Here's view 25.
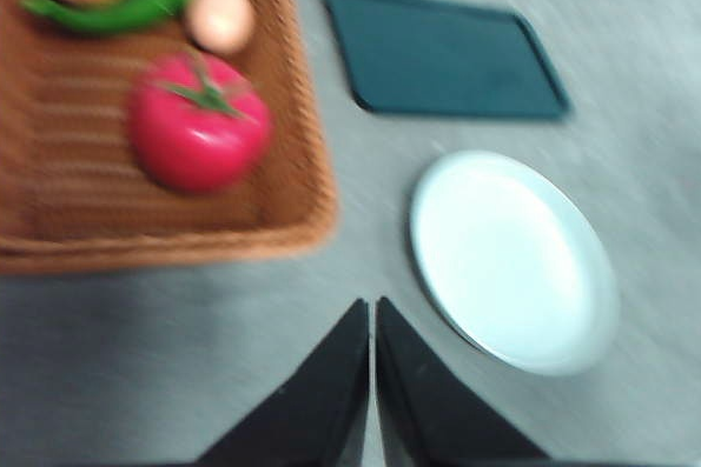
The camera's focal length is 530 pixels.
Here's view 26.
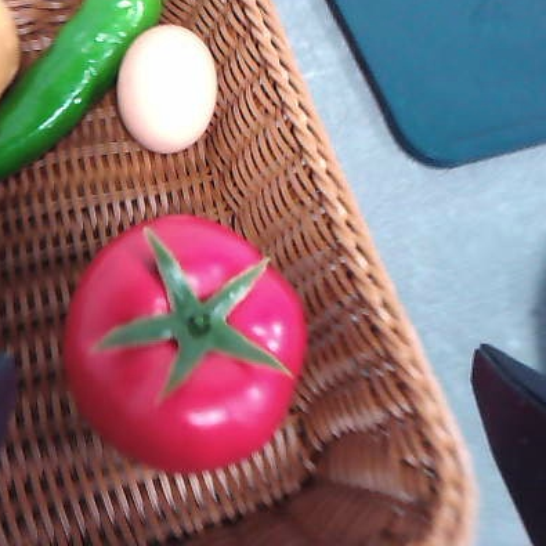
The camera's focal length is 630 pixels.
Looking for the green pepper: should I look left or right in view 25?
left
